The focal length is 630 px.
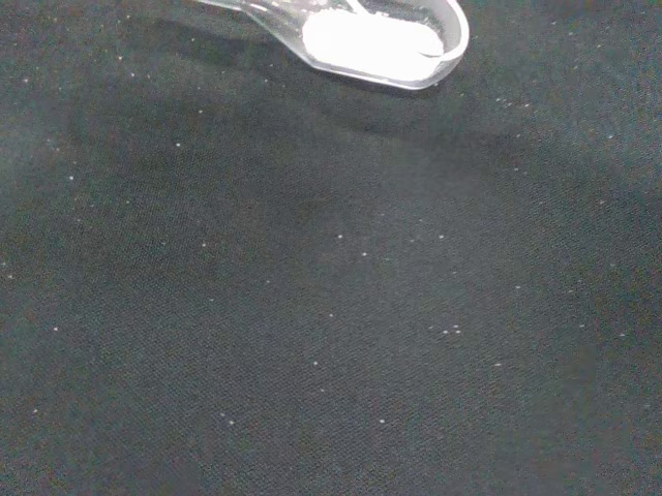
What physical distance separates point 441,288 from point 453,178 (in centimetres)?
3.8

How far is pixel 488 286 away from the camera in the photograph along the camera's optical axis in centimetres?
17.7

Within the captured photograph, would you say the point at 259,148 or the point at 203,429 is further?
the point at 259,148

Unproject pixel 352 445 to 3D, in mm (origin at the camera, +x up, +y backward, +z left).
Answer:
(-48, -154, -4)

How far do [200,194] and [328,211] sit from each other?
37mm

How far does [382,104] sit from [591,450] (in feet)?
0.385

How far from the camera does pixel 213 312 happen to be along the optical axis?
167 millimetres

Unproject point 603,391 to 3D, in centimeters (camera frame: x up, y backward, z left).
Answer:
(-3.7, -16.5, -7.0)

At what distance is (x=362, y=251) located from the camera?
0.586ft

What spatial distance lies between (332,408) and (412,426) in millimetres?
20

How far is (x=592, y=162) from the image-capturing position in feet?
0.656

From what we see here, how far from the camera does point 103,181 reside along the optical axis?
7.18 inches

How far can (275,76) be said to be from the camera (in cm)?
20.6

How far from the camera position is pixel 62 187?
0.591 ft

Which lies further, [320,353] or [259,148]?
[259,148]

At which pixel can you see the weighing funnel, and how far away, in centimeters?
(378, 42), 21.0 centimeters

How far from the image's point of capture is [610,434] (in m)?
0.160

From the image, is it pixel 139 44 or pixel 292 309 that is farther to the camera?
pixel 139 44
